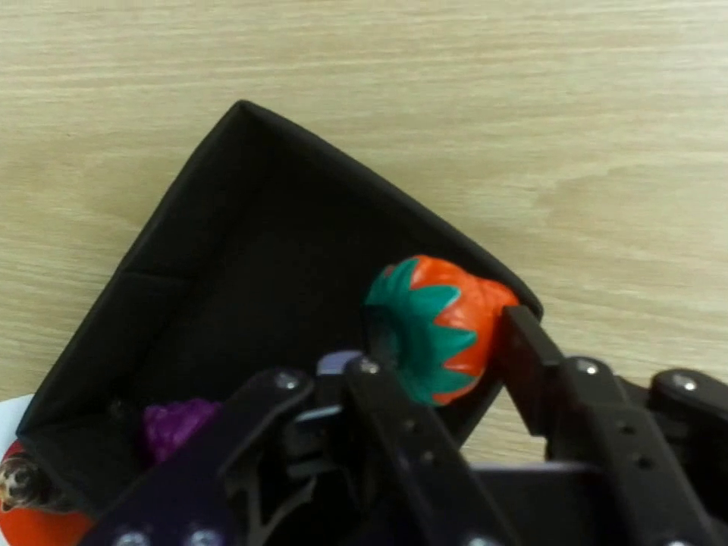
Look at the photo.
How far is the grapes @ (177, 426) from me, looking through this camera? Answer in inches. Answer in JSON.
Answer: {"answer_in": 8.9}
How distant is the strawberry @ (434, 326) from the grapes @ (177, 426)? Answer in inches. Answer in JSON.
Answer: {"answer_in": 5.1}
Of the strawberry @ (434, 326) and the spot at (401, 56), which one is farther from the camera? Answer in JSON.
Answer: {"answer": "spot at (401, 56)"}
